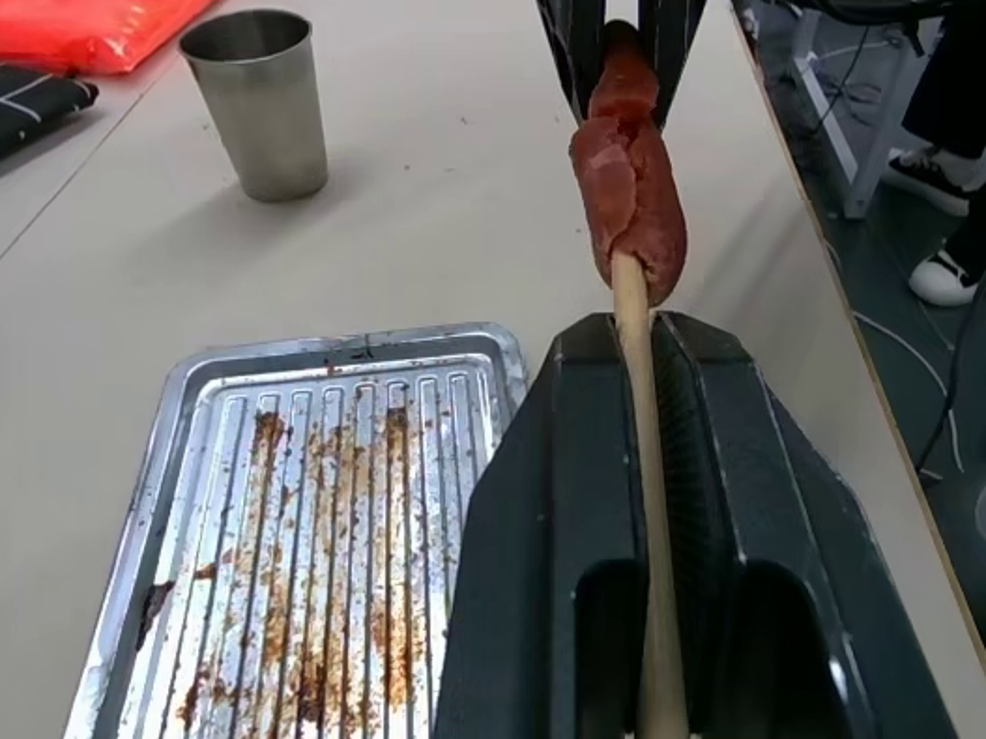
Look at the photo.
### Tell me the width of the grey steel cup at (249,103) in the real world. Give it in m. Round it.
0.05 metres

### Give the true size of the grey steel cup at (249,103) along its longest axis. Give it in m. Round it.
0.10 metres

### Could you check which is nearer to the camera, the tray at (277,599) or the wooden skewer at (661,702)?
The wooden skewer

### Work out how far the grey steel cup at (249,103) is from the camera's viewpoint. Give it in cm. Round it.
36 centimetres

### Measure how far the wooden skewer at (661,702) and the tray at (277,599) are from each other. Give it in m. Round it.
0.20 metres

